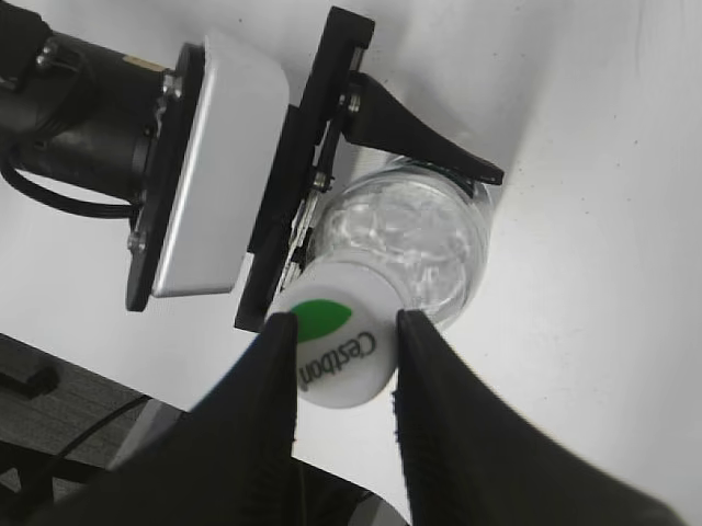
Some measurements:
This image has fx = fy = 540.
vertical gripper-frame offset to the cap?
1.6 centimetres up relative to the gripper axis.

vertical gripper-frame offset to the bottle?
0.9 centimetres up relative to the gripper axis.

gripper has to go left to reach the bottle? Yes or no?
No.

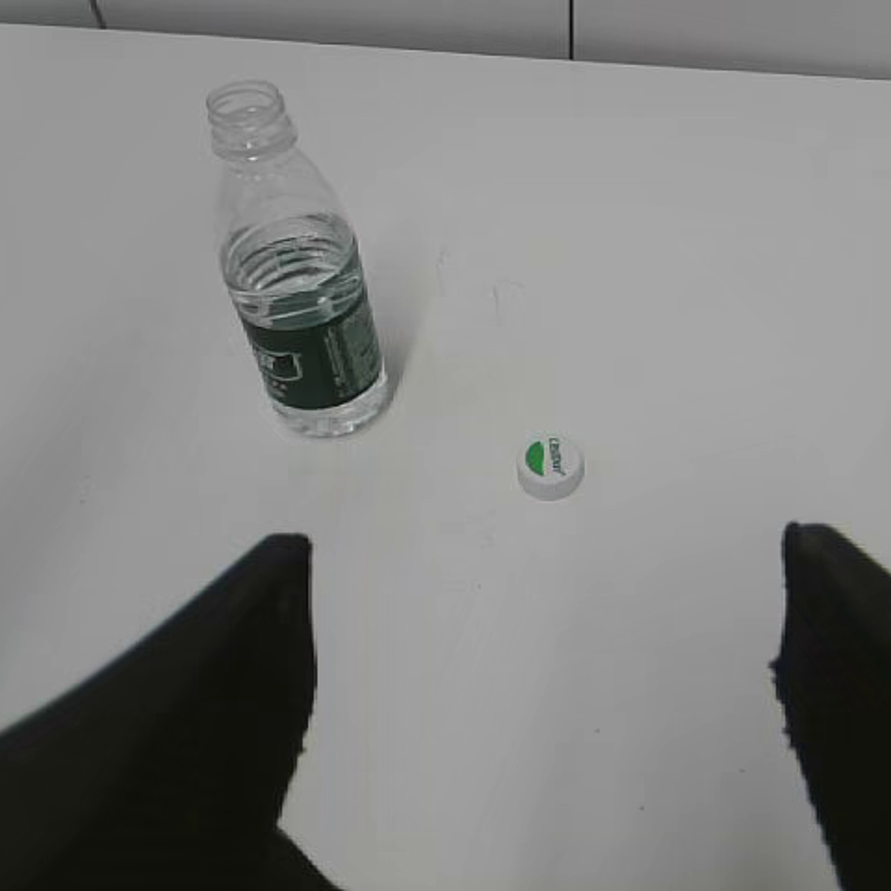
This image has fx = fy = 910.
gripper has to go left to reach the bottle? Yes or no?
Yes.

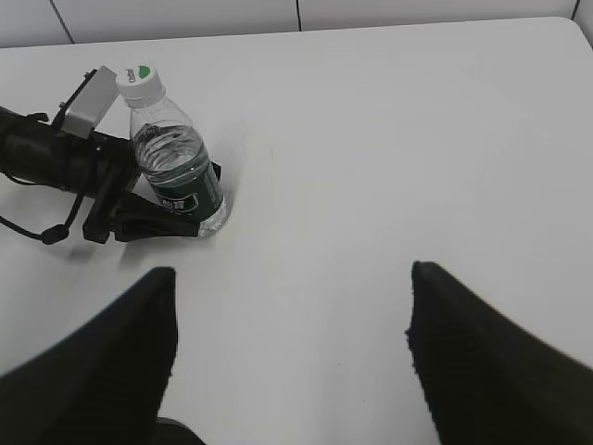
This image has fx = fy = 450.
gripper has to go left to reach the bottle? Yes or no?
Yes.

